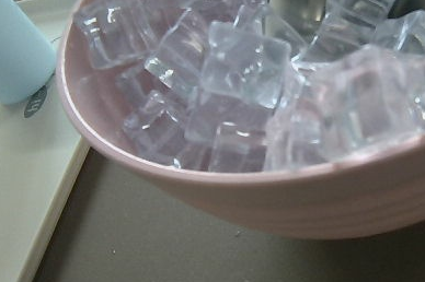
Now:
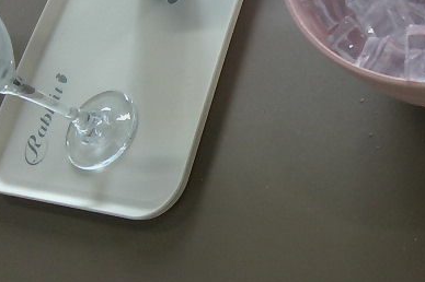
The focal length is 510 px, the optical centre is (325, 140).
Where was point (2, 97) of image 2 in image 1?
out of view
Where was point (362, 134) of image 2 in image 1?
out of view
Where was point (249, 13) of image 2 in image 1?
hidden
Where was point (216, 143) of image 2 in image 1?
out of view
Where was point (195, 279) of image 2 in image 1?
out of view
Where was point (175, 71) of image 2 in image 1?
[14, 202]
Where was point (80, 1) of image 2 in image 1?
out of view
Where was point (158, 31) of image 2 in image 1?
[5, 151]
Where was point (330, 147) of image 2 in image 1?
out of view
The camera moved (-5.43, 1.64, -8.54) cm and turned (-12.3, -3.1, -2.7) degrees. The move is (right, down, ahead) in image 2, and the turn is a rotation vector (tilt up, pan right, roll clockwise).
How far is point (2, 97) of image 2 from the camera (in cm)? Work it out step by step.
In image 1: out of view, so can't triangulate
Depth by eye ≈ 48.0 cm
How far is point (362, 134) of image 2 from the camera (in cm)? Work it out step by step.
In image 1: out of view, so can't triangulate
Depth by eye ≈ 33.1 cm
